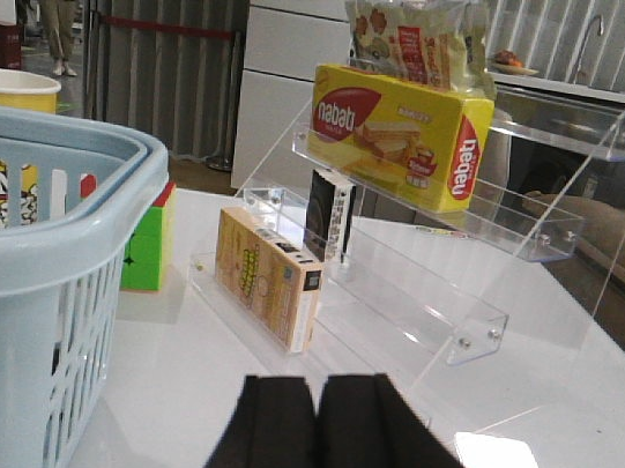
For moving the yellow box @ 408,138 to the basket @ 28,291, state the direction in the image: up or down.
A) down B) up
A) down
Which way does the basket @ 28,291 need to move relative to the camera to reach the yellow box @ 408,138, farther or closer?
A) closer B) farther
B) farther
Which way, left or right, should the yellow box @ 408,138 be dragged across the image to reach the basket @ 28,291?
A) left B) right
A) left
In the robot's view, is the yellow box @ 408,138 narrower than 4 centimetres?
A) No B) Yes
A) No
